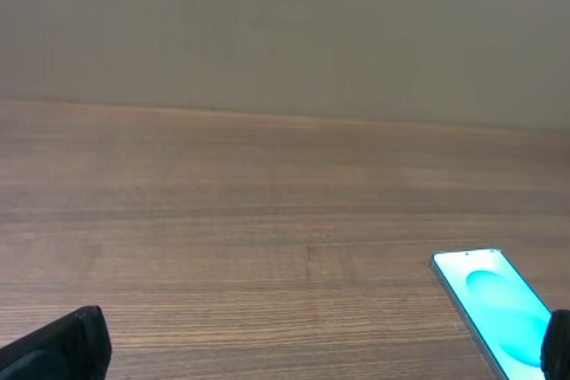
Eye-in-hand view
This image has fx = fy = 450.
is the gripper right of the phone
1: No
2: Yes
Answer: 1
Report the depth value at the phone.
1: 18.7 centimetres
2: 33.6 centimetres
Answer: 2
